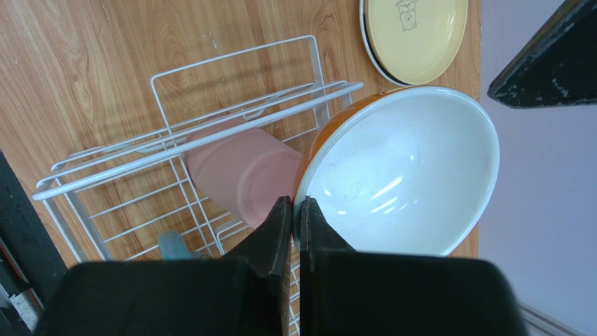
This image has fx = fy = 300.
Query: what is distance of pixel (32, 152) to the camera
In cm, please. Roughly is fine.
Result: Approximately 27 cm.
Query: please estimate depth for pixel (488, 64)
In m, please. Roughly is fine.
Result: Approximately 0.55 m.
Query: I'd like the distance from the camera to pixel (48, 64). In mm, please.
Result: Approximately 266 mm.
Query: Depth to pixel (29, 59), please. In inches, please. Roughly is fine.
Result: Approximately 10 in.
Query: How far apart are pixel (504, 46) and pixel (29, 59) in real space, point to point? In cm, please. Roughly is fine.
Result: Approximately 66 cm.
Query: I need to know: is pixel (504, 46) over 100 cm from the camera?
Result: No.
